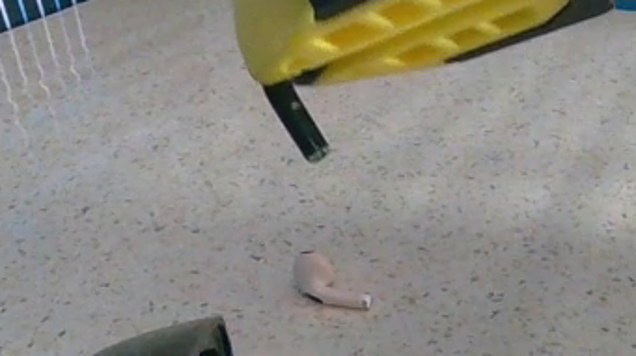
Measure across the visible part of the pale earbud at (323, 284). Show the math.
Physical span ≈ 2.9 cm
Endpoints: (295, 259), (352, 310)
Span in the image = √((352 - 295)² + (310 - 259)²) = 76 px
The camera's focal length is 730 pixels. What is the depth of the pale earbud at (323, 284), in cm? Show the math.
Depth = focal length · physical span / span in the image = 730 · 2.9 / 76 = 27.9 cm
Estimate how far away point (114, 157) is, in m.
0.39
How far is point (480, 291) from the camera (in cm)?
27.3
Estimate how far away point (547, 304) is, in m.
0.26
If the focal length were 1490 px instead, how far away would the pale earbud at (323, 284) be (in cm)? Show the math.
Depth = focal length · physical span / span in the image = 1490 · 2.9 / 76 = 56.9 cm
